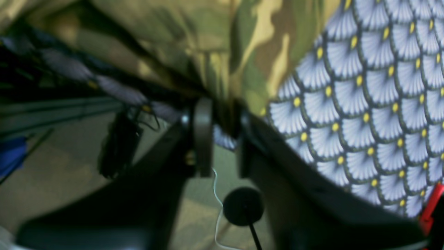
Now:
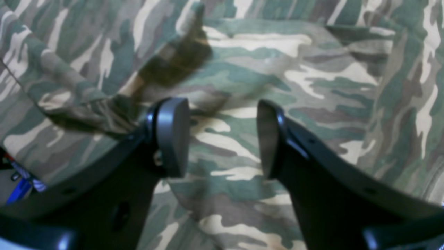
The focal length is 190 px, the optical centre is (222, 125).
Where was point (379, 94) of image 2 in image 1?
out of view
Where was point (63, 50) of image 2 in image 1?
out of view
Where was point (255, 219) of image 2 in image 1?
out of view
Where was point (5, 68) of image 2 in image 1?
out of view
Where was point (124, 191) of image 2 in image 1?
on the gripper
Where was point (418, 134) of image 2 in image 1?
out of view
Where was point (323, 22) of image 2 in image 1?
out of view
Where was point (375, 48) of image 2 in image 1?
out of view
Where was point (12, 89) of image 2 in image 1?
out of view
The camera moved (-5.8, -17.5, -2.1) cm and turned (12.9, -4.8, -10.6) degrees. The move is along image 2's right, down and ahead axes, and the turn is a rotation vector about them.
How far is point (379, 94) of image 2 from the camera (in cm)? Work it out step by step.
Match in image 1: out of view, so can't triangulate
Estimated depth ≈ 15.3 cm
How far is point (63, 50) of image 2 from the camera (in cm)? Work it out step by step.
Match in image 1: out of view, so can't triangulate
Estimated depth ≈ 16.8 cm
